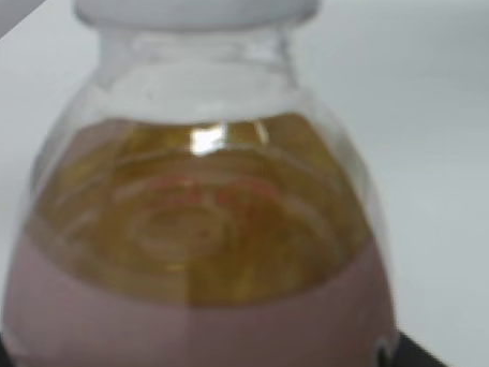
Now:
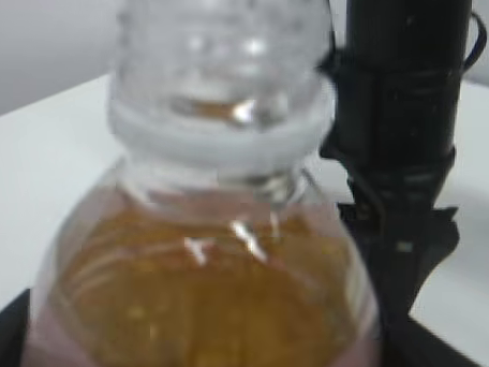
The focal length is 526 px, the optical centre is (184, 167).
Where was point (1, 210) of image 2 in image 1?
out of view
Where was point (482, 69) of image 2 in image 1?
out of view
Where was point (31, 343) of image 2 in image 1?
on the gripper
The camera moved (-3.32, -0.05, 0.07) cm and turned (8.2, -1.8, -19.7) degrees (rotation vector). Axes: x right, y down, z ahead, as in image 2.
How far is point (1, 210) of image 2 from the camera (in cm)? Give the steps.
Same point in image 1: out of view, so can't triangulate
Depth ≈ 35.6 cm
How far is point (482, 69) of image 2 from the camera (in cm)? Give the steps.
Same point in image 1: out of view, so can't triangulate
Depth ≈ 63.3 cm
